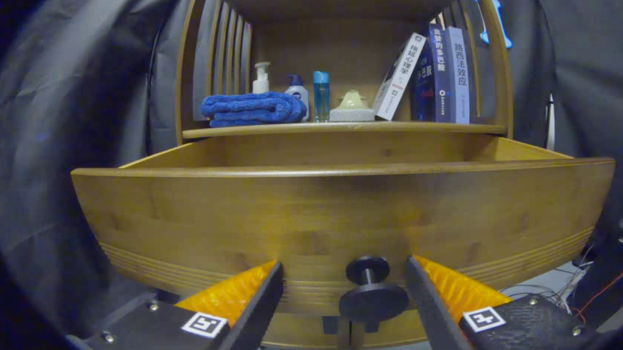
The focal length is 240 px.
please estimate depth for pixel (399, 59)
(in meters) Roughly 0.478 meters.
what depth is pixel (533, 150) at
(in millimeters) Looks like 206 millimeters.
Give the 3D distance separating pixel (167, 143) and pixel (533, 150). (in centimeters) Roughly 90.2 centimeters.
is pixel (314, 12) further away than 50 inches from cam No.
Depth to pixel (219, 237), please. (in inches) 5.9 inches, roughly.
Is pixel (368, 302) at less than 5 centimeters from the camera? No.
